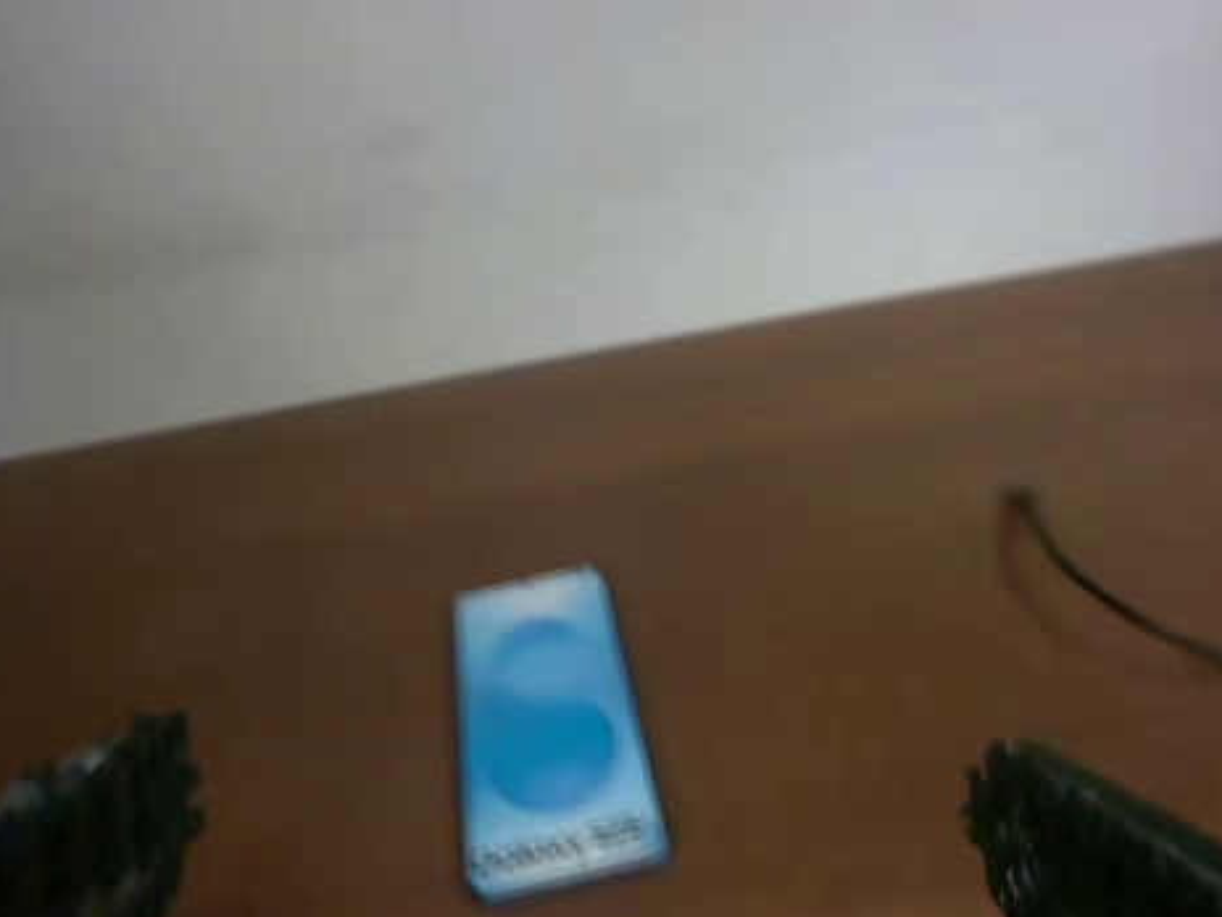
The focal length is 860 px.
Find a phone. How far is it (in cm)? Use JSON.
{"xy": [564, 828], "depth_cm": 32.3}
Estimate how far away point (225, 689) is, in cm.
41.8
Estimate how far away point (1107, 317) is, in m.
0.57
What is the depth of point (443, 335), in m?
0.61
